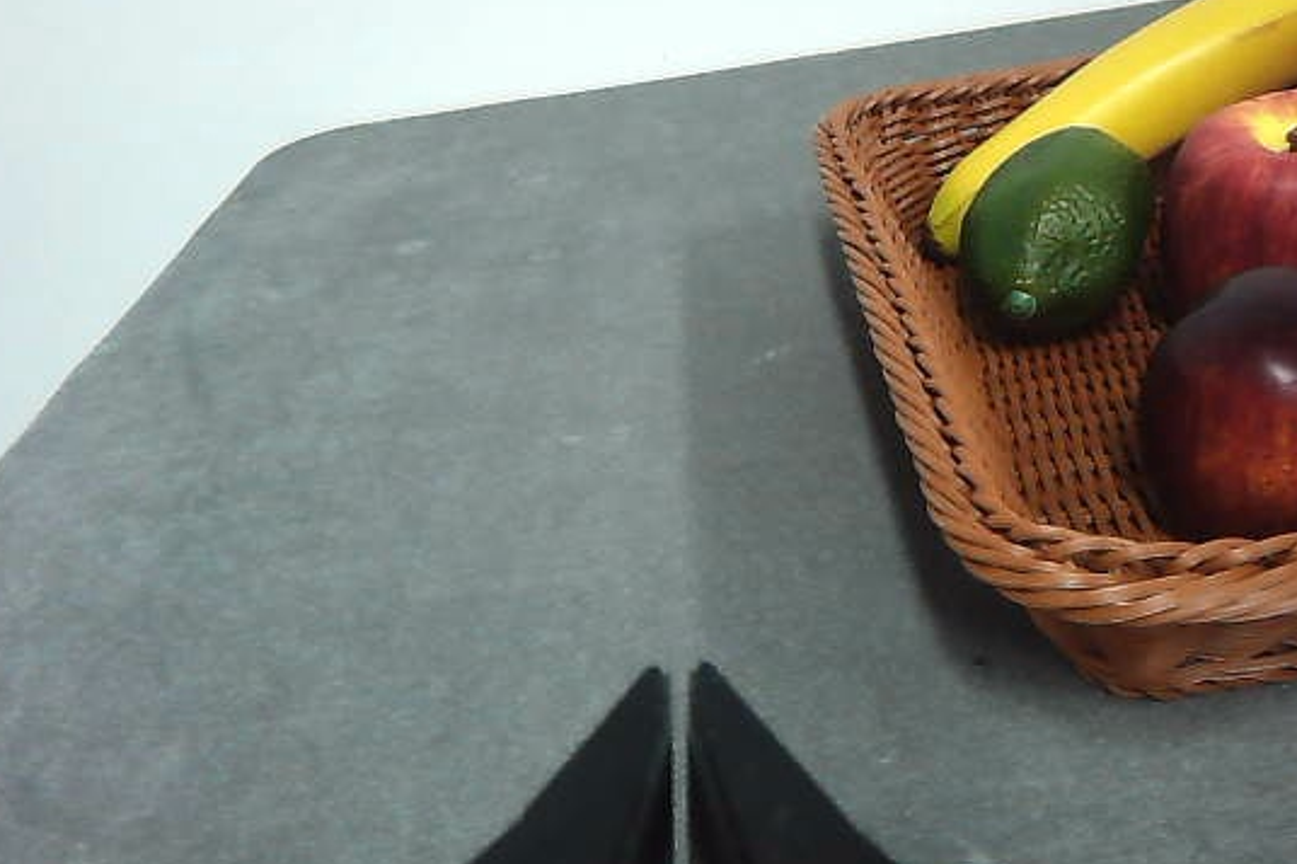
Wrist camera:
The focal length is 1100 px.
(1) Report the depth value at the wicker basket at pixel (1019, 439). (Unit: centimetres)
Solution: Close to 32.5 cm.
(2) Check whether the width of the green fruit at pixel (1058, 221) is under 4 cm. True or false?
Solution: false
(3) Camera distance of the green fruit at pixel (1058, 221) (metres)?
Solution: It's 0.335 m away.
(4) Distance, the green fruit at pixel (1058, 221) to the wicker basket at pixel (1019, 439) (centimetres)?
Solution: 6.9 cm or so.
